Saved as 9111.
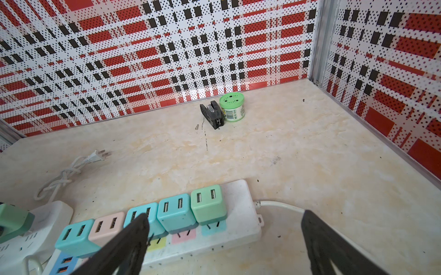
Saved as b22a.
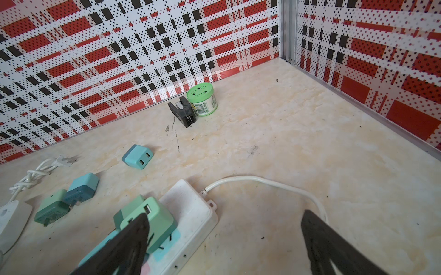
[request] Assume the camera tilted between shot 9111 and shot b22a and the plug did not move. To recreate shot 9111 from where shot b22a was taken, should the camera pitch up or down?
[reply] Up
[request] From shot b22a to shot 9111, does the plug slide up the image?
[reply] No
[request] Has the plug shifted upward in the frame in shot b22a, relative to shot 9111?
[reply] Yes
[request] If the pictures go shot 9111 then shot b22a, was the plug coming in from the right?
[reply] Yes
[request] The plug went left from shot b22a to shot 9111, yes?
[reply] No
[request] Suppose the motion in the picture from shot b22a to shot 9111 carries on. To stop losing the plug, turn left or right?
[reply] Right
